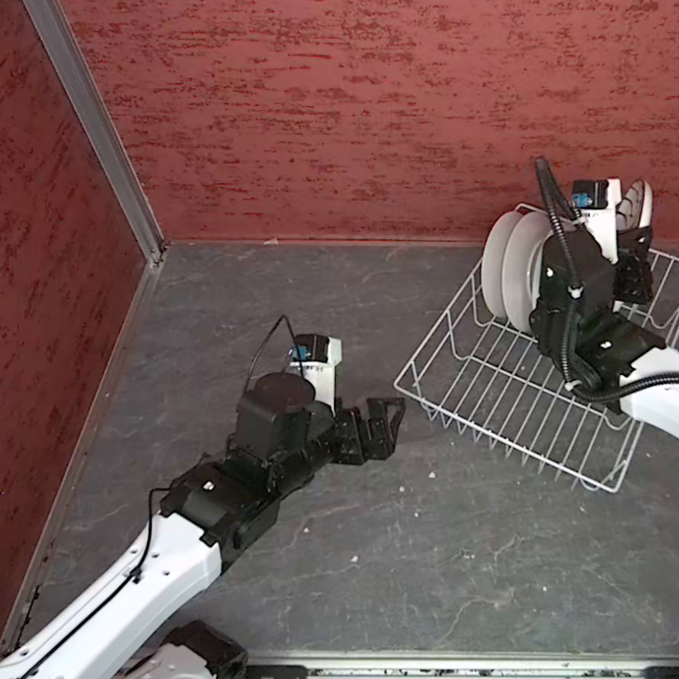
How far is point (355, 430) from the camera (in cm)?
68.9
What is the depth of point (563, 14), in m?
0.924
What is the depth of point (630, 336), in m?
0.632
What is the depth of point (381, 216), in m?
1.240
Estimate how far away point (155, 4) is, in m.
0.926
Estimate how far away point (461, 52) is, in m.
0.967
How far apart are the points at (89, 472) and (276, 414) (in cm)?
55.0
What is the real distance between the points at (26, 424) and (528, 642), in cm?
73.3
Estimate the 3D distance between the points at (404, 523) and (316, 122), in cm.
65.0
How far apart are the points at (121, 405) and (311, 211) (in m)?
0.477
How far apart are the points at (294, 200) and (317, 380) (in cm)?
58.4
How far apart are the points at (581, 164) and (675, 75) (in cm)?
20.7
